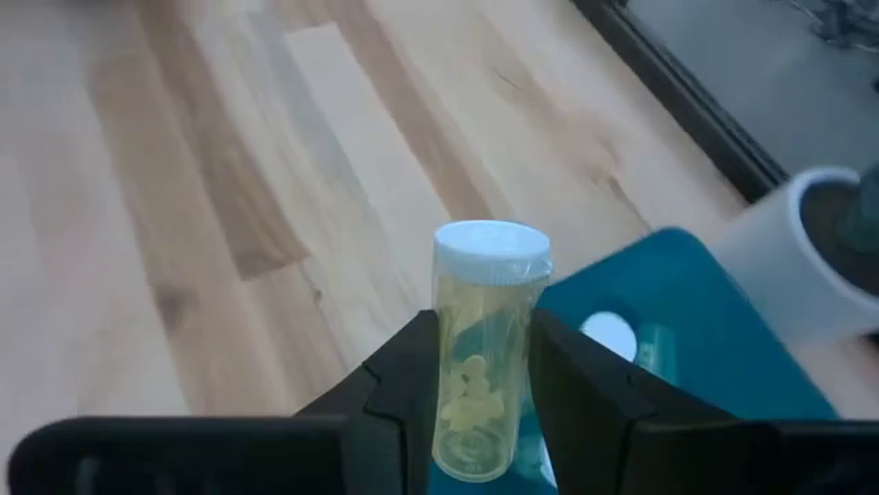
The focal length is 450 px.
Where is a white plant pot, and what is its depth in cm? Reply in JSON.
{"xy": [816, 310], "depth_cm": 24.4}
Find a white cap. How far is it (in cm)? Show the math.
Pixel: (489, 252)
Endpoints: (434, 253), (550, 253)
Span in the image = 550 - 434 = 116 px
Real span ≈ 2.5 cm
Depth = focal length * real span / span in the image = 450 * 2.5 / 116 = 9.7 cm
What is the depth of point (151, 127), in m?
0.284
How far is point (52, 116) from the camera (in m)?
0.275
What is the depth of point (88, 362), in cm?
21.8
